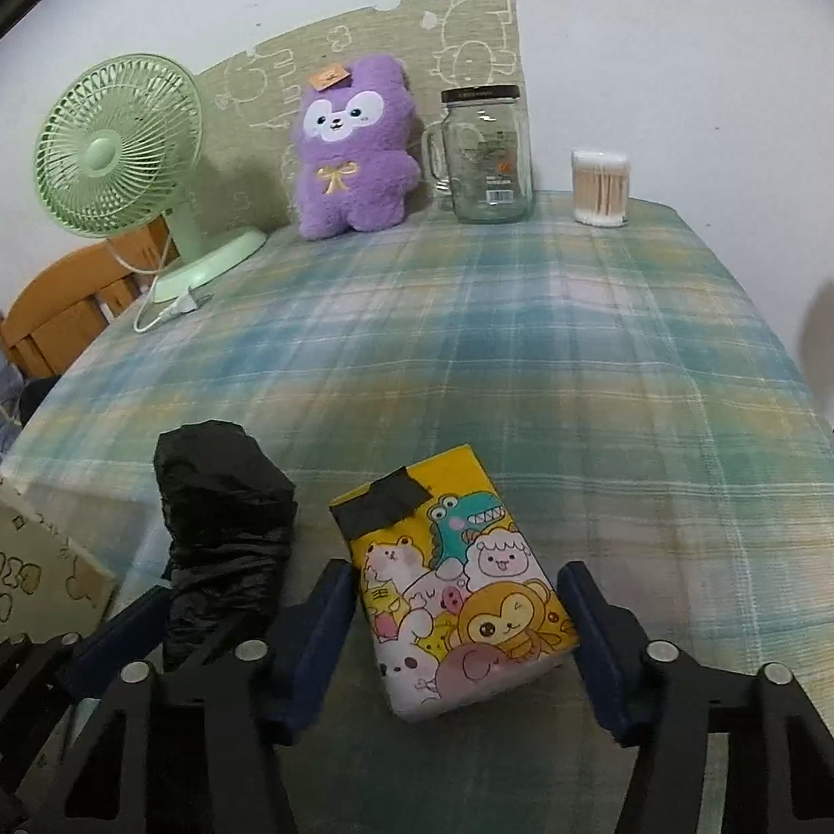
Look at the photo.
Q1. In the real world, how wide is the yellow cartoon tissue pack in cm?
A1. Around 4.8 centimeters.

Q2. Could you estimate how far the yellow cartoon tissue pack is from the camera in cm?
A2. Around 10.4 centimeters.

